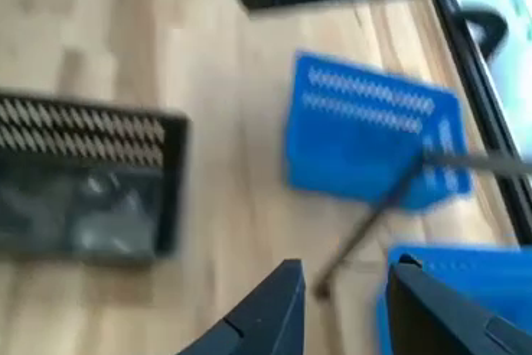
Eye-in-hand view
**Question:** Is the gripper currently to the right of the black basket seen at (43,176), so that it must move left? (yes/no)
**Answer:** Yes.

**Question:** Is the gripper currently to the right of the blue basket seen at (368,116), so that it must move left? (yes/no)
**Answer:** No.

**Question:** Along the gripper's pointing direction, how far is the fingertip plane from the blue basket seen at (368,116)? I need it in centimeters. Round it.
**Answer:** 35 cm.

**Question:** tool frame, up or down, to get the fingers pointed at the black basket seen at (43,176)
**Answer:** Down.

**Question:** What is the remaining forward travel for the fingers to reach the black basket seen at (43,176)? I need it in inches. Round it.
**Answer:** 9 in.

